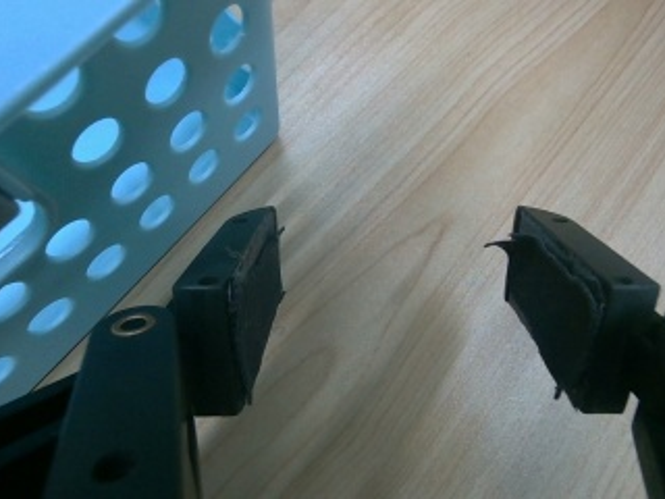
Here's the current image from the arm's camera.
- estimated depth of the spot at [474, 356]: 11.6 cm.
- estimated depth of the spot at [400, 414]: 11.2 cm.
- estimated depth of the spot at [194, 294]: 7.1 cm.
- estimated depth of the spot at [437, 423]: 11.1 cm.
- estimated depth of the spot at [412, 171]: 13.3 cm.
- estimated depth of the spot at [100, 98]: 6.9 cm.
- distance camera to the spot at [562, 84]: 14.5 cm.
